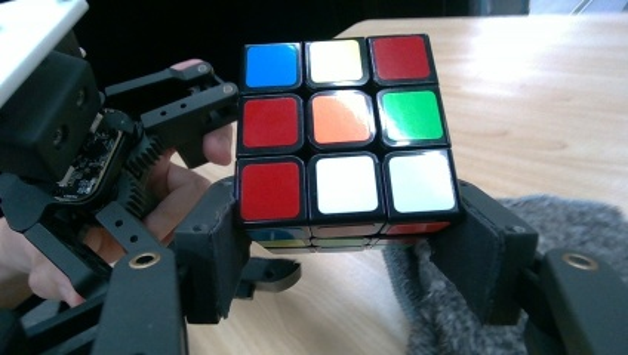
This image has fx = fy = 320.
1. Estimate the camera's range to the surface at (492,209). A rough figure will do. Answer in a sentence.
Seen from the camera, the surface at (492,209) lies at a depth of 3 inches.
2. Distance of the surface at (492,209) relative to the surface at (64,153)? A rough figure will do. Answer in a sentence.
Taking depth into account, the surface at (64,153) and the surface at (492,209) are 6 inches apart.
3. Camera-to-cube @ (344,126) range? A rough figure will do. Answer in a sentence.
The range from the camera to the cube @ (344,126) is 4 inches.
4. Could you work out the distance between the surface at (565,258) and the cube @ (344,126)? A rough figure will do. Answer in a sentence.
Taking depth into account, the surface at (565,258) and the cube @ (344,126) are 2 inches apart.
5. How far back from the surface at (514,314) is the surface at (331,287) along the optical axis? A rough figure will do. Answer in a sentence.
The depth of the surface at (331,287) exceeds that of the surface at (514,314) by 6 inches.
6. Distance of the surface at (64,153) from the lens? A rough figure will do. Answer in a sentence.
From the viewpoint of this photo, the surface at (64,153) is 5 inches away.
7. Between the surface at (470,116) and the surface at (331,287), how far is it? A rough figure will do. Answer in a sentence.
A string stretched from the surface at (331,287) to the surface at (470,116) would measure 8 inches.
